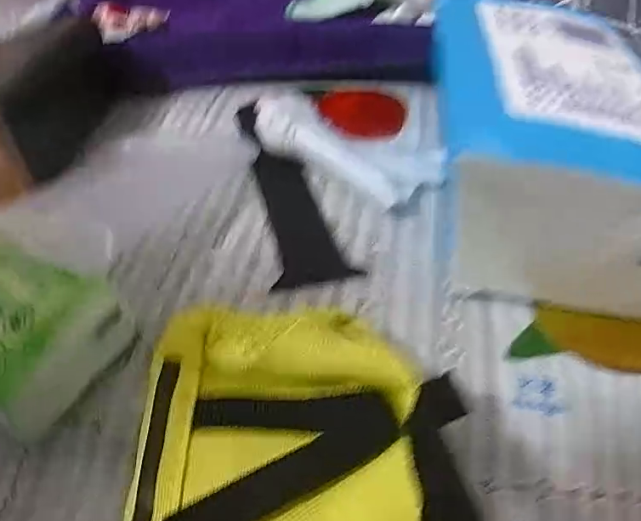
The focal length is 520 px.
The distance of the blue tissue box at 575,146 from the black strap at 303,223 is about 103mm.
The scene depth at the blue tissue box at 575,146 is 130mm.
The range offset of the green tissue pack at 22,333 beyond the point at 165,489 is 28mm.
As the crow flies, the point at 317,281 to the green tissue pack at 22,333 is 95mm.
